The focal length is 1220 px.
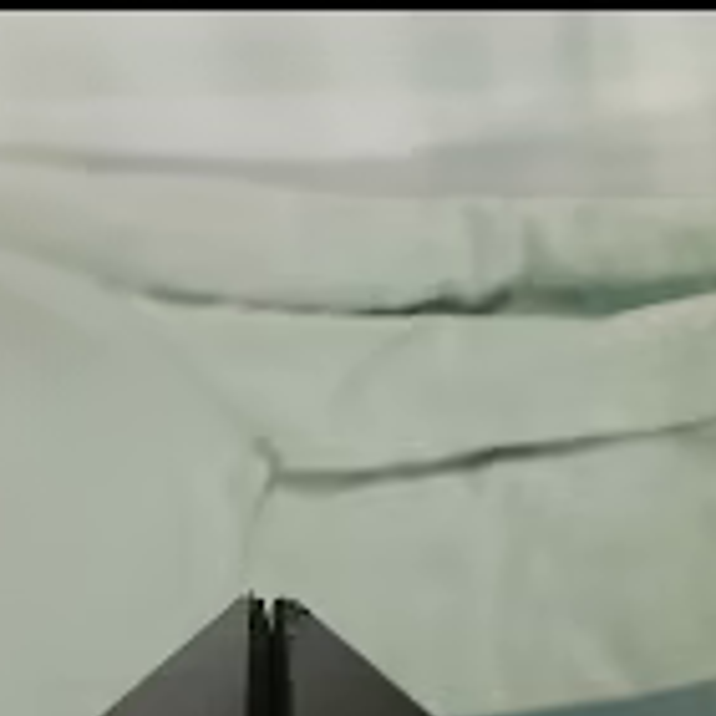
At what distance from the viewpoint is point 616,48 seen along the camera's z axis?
50.5cm

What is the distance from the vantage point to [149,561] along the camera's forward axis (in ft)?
1.128

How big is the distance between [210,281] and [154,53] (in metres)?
0.073

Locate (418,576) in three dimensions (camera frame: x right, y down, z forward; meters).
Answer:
(0.021, 0.073, 0.407)

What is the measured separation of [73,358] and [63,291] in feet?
0.063

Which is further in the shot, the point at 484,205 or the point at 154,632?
the point at 484,205

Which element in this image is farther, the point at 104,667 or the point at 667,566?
the point at 667,566

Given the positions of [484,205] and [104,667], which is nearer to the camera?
[104,667]

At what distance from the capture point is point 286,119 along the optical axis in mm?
405

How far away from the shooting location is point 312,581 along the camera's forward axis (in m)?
0.383

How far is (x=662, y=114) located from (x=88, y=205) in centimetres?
26.1

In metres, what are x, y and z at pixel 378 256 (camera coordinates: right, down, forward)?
(0.007, -0.034, 0.415)

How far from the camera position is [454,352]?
0.426m

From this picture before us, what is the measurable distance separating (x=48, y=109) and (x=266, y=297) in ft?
0.283

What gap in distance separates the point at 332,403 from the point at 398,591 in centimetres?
6.7

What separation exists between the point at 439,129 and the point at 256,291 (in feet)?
0.339

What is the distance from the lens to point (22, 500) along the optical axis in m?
0.326

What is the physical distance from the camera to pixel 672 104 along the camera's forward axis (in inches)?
20.40

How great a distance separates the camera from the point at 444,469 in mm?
422

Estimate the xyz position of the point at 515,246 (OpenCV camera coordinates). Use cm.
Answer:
(5.7, -4.0, 45.2)

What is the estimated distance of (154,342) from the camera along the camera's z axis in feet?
1.180
